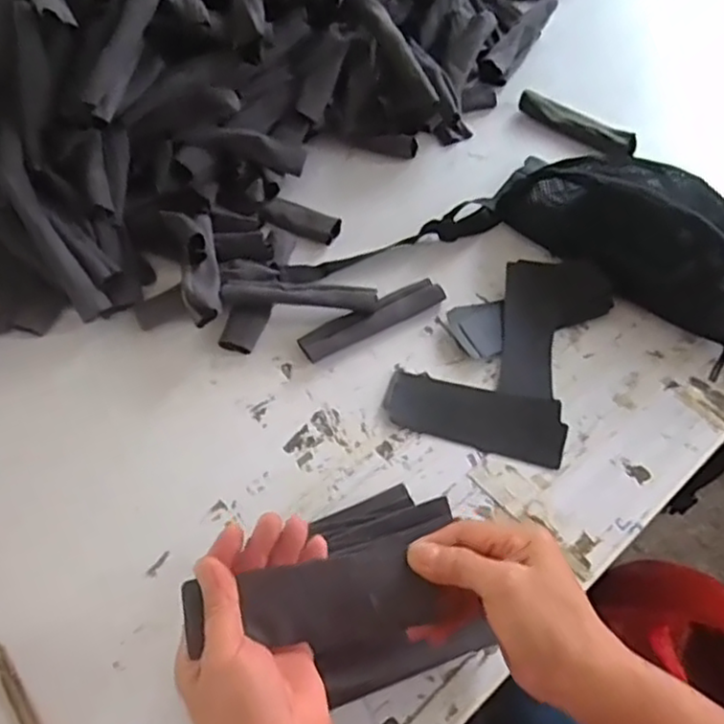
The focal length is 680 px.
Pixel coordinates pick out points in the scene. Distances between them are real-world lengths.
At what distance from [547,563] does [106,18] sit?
618 mm

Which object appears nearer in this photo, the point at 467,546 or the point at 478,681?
the point at 467,546

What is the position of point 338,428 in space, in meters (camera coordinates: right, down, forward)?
(-0.021, 0.061, 0.616)

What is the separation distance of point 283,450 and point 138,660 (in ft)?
0.664

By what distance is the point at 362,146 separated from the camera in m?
0.831

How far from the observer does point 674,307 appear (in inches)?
25.23

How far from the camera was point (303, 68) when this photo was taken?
0.771m

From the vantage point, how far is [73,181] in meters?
0.693

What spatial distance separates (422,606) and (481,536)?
0.056 metres

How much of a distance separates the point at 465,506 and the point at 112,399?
0.353 metres

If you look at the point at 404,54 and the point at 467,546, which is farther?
the point at 404,54

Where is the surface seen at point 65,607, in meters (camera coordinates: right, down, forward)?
(-0.239, 0.198, 0.540)

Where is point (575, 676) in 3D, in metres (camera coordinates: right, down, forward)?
(0.112, 0.165, 0.354)

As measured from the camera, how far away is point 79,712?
0.493 metres

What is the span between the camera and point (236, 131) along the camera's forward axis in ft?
2.501

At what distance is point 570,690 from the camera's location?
1.172ft

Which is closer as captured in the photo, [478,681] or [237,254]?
[478,681]

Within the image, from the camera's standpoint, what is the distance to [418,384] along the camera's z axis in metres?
0.637

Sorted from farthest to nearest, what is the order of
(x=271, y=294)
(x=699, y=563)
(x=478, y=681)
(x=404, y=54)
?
(x=699, y=563) → (x=404, y=54) → (x=271, y=294) → (x=478, y=681)

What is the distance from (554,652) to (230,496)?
31.6 centimetres

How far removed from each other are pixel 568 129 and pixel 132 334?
0.559 m

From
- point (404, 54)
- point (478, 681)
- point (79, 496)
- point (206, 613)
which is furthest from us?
point (404, 54)

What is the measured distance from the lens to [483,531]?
0.411 meters
